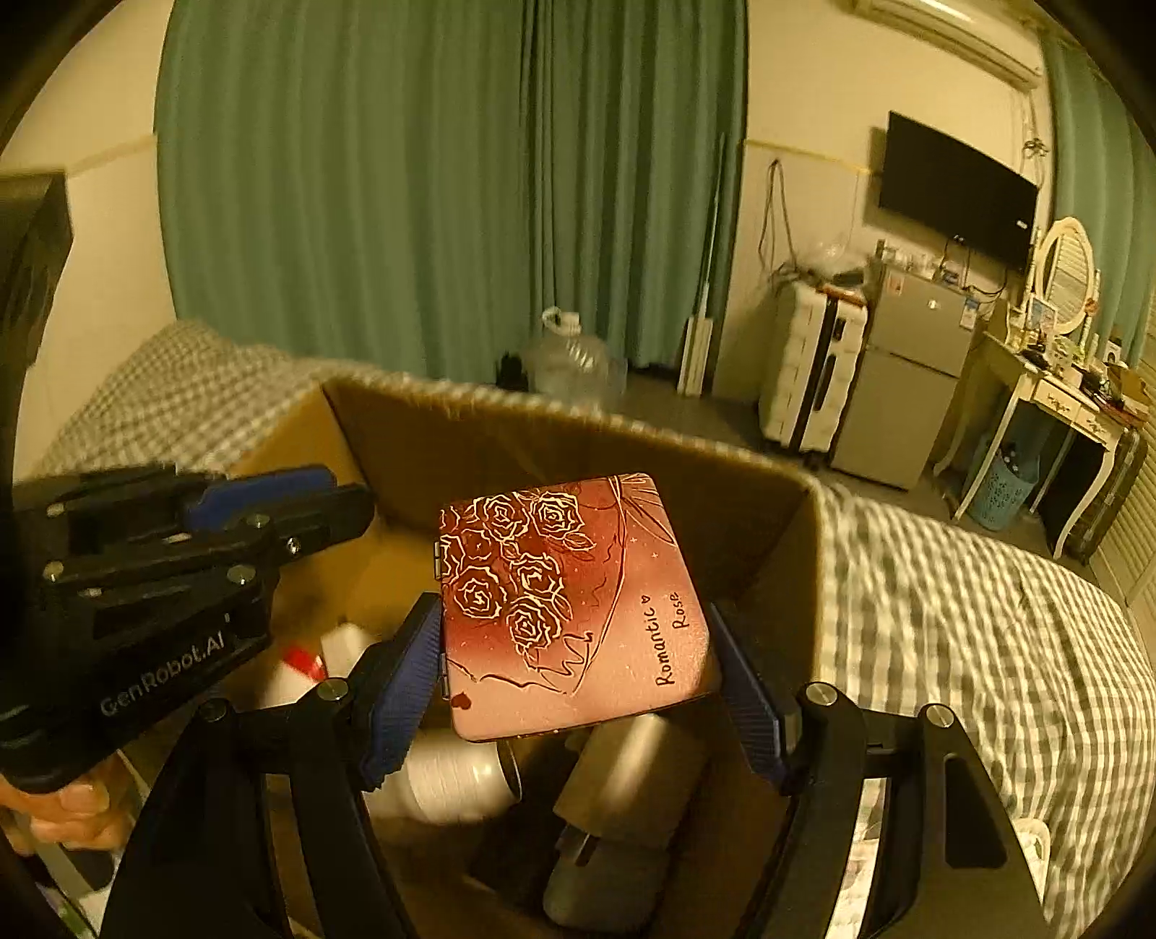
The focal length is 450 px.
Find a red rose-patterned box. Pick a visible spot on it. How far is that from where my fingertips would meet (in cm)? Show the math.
Where the fingertips would meet: pixel (581, 608), depth ≈ 12.9 cm
Red rose-patterned box: pixel (576, 620), depth ≈ 10.7 cm
Ahead = object depth − fingertip depth = 10.7 − 12.9 = -2.2 cm
Right of the fingertips ≈ -0.1 cm
Down from the fingertips ≈ -0.3 cm
Distance = √(ahead² + right² + down²) = √((-2.2)² + (-0.1)² + (-0.3)²) = 2.2 cm
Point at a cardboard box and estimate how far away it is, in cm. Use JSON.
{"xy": [427, 448], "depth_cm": 18.7}
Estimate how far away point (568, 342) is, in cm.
136.9
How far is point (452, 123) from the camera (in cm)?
111.2
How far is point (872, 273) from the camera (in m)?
1.104
